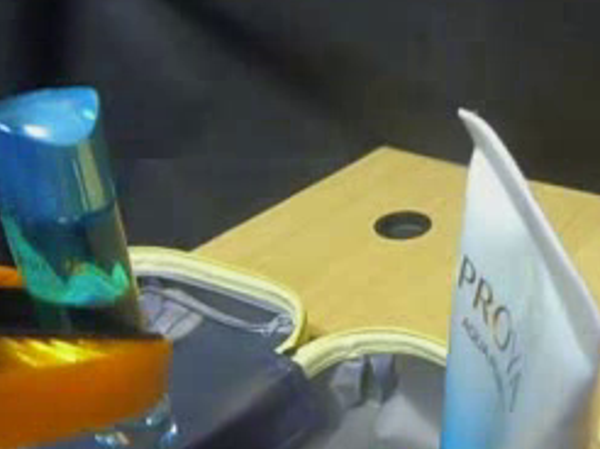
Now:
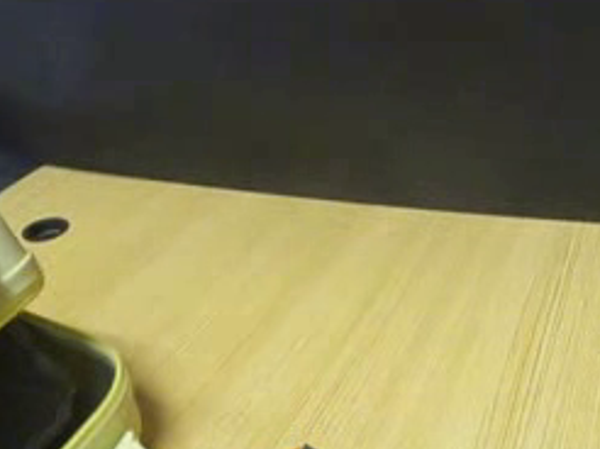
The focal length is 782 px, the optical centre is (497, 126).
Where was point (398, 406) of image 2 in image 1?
out of view
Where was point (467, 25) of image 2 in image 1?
out of view
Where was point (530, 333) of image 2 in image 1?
out of view
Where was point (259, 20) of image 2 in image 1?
out of view
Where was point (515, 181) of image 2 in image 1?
out of view
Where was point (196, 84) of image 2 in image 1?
out of view
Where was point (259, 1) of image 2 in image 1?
out of view
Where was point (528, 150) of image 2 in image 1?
out of view
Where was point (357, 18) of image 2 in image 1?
out of view
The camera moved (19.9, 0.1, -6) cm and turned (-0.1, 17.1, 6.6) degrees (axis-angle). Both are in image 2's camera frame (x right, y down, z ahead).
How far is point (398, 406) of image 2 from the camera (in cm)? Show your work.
In image 1: out of view, so can't triangulate
Depth by eye ≈ 48.7 cm
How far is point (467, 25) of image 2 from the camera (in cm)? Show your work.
In image 1: out of view, so can't triangulate
Depth by eye ≈ 59.1 cm
